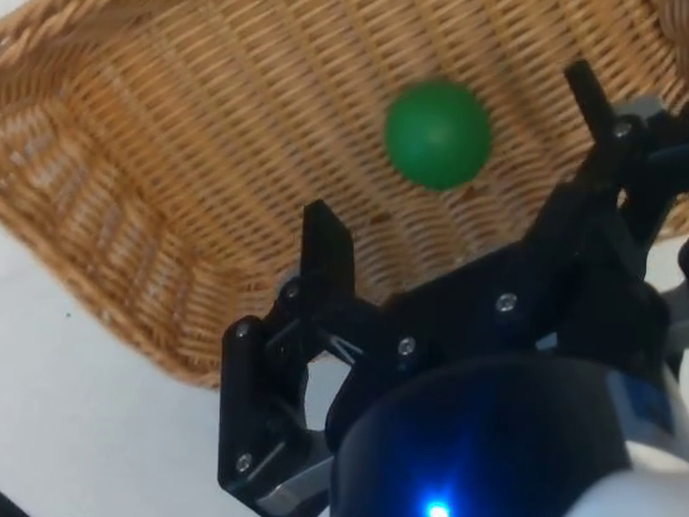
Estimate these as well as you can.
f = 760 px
Prompt: Estimate, in the real 3D scene, the distance from pixel (515, 74) to pixel (57, 468). No need to be exact.
Response: ~40 centimeters.

Prompt: Is it the case that pixel (291, 264) lies farther from the camera than pixel (515, 74)? True or false?
Response: True.

Prompt: Hey, which is nearer the camera, pixel (555, 97) or pixel (265, 270)?
Response: Pixel (555, 97).

Prompt: How do pixel (284, 172) and pixel (57, 468) compare, which is closer to the camera?
Response: Pixel (284, 172).

